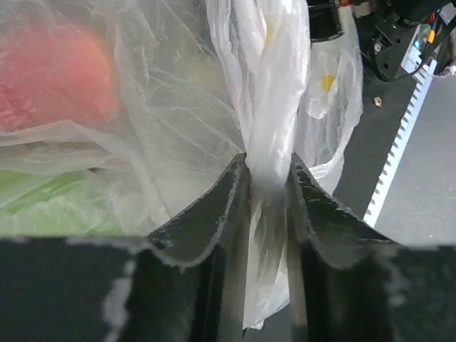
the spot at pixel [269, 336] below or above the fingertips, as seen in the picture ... below
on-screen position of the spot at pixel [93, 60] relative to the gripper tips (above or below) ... above
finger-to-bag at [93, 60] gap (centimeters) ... 15.0
